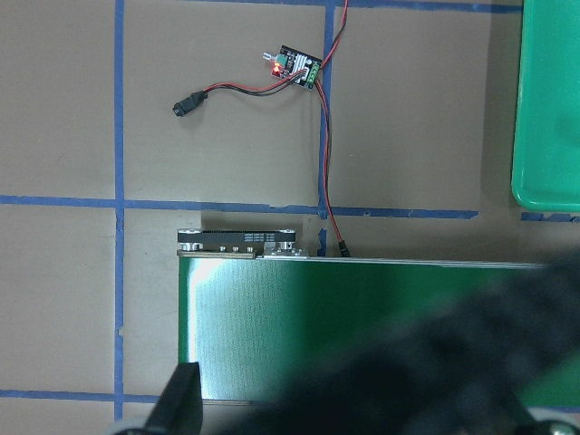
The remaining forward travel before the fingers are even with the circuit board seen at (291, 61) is 34 cm.
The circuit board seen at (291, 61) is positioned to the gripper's left.
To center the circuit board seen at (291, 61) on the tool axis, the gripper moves 2 cm to the left and 20 cm up.
